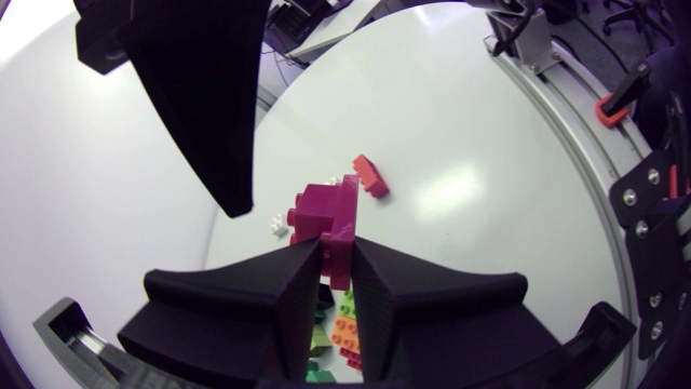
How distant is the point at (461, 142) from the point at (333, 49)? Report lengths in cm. ~65.1 centimetres
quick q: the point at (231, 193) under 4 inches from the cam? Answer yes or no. yes
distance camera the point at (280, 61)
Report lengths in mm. About 1349 millimetres from the camera.
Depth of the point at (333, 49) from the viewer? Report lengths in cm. Maybe 76.9 centimetres.
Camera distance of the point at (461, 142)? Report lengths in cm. The depth is 27.7 centimetres.
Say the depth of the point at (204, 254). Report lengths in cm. The point at (204, 254) sits about 70.5 centimetres away.
